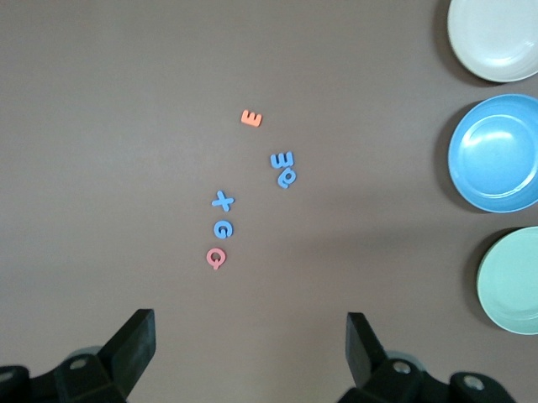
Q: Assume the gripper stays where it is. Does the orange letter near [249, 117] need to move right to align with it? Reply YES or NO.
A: YES
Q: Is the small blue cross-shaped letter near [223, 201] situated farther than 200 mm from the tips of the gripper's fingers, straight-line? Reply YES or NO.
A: YES
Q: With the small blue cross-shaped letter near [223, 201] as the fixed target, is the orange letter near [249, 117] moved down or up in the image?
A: down
